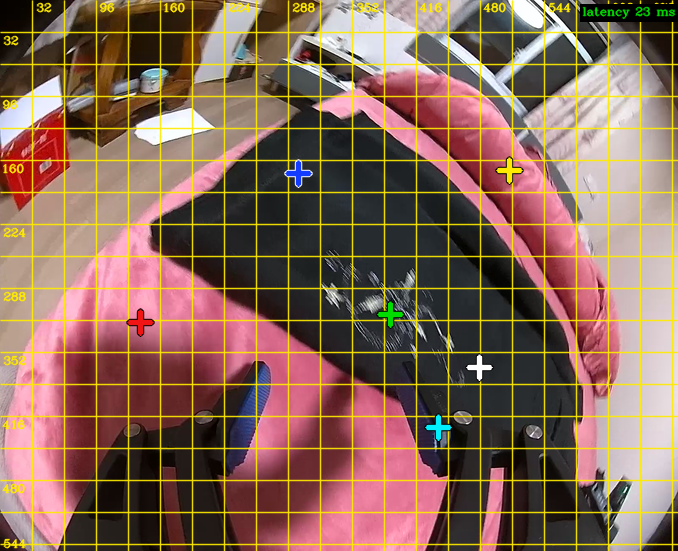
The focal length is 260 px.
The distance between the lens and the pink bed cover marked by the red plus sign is 10.0 centimeters.
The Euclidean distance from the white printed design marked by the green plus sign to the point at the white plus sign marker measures 12.0 centimeters.
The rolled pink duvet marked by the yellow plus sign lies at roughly 49.7 centimeters from the camera.
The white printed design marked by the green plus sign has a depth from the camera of 17.7 centimeters.
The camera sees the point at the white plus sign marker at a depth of 21.3 centimeters.
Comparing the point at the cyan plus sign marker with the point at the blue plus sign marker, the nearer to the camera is the point at the cyan plus sign marker.
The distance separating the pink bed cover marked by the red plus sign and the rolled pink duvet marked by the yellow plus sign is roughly 75.2 centimeters.
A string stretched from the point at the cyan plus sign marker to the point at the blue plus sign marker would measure 19.7 centimeters.
